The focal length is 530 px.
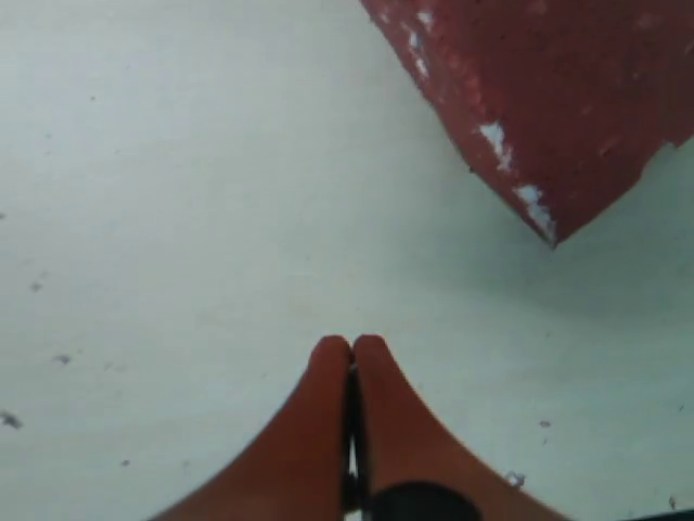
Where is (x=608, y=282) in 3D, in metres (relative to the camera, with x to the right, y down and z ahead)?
(0.111, 0.020, 0.226)

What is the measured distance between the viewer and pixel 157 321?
0.658 feet

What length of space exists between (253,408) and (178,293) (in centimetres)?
5.9

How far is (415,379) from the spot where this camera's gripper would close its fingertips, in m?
0.116

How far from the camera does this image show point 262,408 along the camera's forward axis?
0.220 m

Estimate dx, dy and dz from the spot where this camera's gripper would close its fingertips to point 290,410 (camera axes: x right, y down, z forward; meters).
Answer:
(-0.010, -0.004, -0.035)

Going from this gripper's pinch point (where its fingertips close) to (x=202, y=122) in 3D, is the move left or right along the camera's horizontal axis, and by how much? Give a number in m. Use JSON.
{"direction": "left", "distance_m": 0.050}

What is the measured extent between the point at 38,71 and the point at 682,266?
25.5cm

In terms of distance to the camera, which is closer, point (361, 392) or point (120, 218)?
point (361, 392)

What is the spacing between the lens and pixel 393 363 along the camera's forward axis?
0.334 ft

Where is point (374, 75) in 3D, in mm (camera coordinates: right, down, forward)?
(10, -56, 185)

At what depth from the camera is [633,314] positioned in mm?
234

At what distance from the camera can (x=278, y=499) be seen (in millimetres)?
61

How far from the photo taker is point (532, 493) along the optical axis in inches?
10.07

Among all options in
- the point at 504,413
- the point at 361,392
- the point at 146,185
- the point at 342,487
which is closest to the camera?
the point at 342,487

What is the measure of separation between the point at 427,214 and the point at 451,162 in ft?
0.070

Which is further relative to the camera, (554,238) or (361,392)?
(554,238)

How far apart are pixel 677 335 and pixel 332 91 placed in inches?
7.41

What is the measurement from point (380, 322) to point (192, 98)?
110 mm

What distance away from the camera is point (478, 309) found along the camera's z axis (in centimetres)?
22.1

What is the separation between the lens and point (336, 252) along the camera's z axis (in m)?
0.203

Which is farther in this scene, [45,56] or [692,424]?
[692,424]

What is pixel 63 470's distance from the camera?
0.216 meters

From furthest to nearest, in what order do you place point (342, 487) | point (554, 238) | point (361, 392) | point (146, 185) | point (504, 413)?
point (504, 413) → point (146, 185) → point (554, 238) → point (361, 392) → point (342, 487)

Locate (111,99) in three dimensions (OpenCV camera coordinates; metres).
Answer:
(-0.076, -0.045, 0.175)

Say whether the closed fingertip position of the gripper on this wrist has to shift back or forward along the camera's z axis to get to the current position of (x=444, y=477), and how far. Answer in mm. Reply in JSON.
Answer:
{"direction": "back", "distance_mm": 53}

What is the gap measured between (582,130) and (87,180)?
0.154 meters
